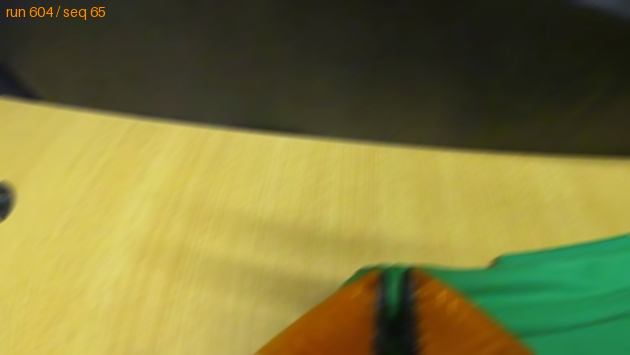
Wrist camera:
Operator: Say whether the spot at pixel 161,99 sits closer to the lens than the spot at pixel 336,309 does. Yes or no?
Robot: no
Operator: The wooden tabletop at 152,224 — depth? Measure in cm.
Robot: Estimated at 22.3cm.
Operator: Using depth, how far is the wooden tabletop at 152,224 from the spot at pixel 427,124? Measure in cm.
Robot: Straight line: 20.4cm.
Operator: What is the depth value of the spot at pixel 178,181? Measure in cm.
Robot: Estimated at 24.4cm.
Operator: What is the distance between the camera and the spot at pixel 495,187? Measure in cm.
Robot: Roughly 23.1cm from the viewpoint.
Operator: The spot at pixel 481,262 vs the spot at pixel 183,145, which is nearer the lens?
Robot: The spot at pixel 481,262, it seems.
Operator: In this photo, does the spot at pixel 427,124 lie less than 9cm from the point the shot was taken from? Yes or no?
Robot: no
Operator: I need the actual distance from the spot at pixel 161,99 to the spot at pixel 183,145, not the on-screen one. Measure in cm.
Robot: The distance is about 4.3cm.
